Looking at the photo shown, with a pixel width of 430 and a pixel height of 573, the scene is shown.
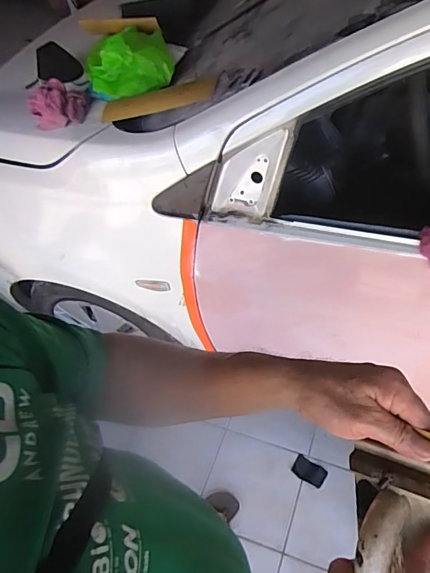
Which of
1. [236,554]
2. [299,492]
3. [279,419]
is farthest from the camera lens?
[279,419]

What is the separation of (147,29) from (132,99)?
0.307m

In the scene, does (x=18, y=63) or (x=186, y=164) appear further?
(x=18, y=63)

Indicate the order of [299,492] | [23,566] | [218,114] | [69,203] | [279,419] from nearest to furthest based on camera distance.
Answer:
[23,566] → [218,114] → [69,203] → [299,492] → [279,419]

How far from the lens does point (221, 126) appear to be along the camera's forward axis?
81.3 centimetres

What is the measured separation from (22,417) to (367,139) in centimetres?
96.1

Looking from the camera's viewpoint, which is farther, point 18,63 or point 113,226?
point 18,63

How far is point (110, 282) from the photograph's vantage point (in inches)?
46.43

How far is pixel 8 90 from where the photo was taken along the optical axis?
1.358 m

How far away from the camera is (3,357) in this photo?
0.281 meters

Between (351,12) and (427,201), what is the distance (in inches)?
40.31

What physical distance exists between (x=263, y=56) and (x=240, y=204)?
278mm

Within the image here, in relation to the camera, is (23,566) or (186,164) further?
(186,164)

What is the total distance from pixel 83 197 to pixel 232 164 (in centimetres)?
44.4

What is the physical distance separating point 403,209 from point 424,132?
2.306ft

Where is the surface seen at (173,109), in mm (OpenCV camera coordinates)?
(-82, -368, 907)

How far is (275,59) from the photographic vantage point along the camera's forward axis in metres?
0.748

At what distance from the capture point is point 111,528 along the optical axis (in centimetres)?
28.6

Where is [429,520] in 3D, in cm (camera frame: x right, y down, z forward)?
(17.6, 19.2, 33.4)

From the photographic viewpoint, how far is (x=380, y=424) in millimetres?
335

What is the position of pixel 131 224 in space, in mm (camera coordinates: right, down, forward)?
(-205, -157, 1110)

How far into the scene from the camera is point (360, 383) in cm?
34.2

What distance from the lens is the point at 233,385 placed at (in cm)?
40.1
